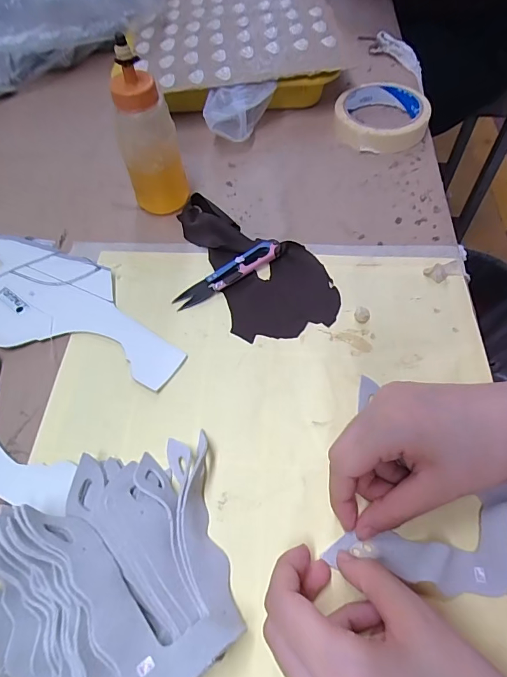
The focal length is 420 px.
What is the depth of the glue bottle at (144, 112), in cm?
34.3
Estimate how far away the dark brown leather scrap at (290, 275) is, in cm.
35.1
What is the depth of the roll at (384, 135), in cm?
44.9
